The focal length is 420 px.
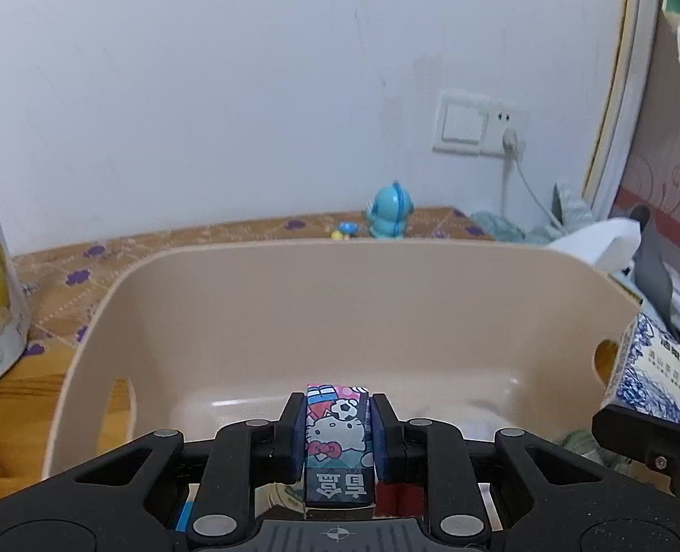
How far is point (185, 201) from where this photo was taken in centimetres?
48.4

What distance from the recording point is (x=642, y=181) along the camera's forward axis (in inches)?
24.83

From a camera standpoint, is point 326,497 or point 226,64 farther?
point 226,64

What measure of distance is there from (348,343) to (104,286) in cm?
26.9

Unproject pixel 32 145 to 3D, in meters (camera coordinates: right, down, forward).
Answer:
(-0.347, -0.155, 0.367)

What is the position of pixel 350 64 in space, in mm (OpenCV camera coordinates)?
(13, -258, 466)

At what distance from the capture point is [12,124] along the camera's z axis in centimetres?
34.1

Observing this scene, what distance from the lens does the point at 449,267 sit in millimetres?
258

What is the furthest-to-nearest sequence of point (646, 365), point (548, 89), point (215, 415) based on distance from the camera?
point (548, 89)
point (215, 415)
point (646, 365)

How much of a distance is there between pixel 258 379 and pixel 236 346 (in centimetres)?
3.3

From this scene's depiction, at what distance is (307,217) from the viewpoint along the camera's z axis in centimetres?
54.6

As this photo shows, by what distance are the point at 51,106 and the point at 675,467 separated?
0.562m

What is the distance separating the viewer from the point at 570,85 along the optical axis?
59.3 centimetres

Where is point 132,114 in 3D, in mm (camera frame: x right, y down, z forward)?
(-230, -183, 403)

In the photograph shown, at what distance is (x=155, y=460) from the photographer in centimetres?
7.8

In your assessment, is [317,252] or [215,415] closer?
[317,252]

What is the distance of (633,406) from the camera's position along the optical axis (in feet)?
0.425

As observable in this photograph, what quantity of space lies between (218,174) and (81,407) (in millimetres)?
392

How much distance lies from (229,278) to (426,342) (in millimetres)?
141

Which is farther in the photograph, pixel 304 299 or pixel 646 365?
pixel 304 299

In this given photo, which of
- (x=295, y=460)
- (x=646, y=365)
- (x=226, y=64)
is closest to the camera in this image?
(x=295, y=460)

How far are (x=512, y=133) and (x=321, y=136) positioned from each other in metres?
0.311

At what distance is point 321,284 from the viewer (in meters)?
0.247
